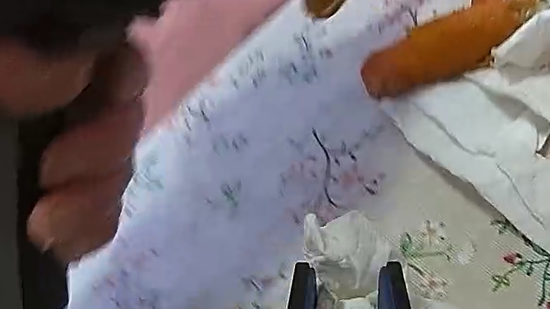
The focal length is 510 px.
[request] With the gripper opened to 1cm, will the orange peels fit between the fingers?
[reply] nope
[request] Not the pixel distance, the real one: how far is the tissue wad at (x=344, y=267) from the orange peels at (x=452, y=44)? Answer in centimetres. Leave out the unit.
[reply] 9.6
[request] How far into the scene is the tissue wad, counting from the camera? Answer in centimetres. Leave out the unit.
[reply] 13.4
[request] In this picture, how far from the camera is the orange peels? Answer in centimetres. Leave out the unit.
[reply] 18.4
